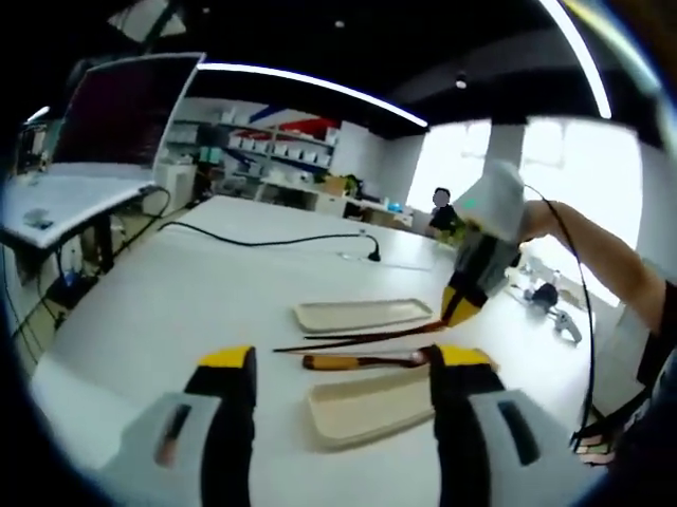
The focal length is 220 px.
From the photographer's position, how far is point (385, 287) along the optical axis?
0.426 m

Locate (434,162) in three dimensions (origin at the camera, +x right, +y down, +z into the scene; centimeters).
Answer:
(160.3, -157.2, 348.3)

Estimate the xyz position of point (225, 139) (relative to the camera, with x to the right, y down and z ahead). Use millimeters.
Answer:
(-1932, -1803, 2903)

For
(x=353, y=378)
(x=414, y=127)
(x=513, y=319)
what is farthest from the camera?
(x=414, y=127)

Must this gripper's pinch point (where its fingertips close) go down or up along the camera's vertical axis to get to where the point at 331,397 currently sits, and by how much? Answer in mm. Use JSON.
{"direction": "down", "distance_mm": 74}

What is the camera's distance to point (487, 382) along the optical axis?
0.062m

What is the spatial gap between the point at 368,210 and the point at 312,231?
2528mm

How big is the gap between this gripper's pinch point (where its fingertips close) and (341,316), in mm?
169

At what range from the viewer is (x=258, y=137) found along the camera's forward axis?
4.057 m

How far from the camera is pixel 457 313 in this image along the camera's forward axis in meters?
0.233

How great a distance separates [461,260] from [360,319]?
15.7 centimetres

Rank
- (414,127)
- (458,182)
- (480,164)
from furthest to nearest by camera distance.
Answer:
(414,127) → (458,182) → (480,164)

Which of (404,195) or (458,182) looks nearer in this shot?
(458,182)

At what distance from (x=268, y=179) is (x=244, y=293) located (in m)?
2.841

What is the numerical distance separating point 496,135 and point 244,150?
15.230 ft

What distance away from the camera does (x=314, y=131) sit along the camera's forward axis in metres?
4.419

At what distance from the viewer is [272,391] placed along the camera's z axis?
0.148m

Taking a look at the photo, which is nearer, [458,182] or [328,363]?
[328,363]

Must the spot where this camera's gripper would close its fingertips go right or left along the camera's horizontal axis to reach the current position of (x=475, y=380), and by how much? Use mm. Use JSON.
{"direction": "right", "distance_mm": 56}

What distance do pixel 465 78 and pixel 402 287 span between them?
282.0cm

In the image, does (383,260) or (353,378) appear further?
(383,260)

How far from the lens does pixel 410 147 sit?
13.668 feet

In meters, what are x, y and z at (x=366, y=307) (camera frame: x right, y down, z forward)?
(0.034, 0.088, 0.330)

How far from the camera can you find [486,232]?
21.9 centimetres

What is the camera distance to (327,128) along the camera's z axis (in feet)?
14.661

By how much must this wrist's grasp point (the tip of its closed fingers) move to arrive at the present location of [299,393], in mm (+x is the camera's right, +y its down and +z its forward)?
(-35, 70, 30)

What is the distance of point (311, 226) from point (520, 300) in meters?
0.815
